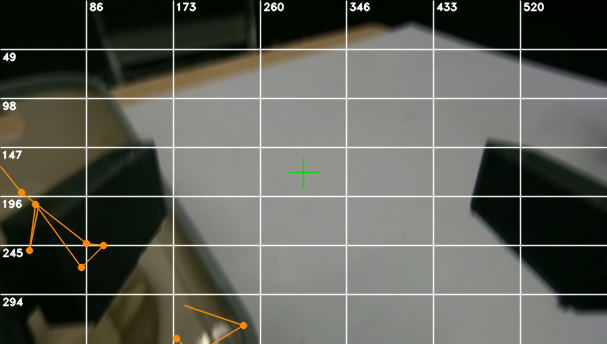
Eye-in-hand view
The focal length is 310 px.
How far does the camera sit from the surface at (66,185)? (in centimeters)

6.1 centimeters

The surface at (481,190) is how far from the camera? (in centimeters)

8.3 centimeters

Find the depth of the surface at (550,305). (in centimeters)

20.3 centimeters

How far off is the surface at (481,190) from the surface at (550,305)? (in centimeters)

18.6 centimeters

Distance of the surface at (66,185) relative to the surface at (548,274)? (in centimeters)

10.1 centimeters

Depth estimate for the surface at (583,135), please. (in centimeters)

35.6 centimeters

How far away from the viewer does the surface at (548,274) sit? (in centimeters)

6.6 centimeters

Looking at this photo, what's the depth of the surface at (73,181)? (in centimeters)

6.3 centimeters

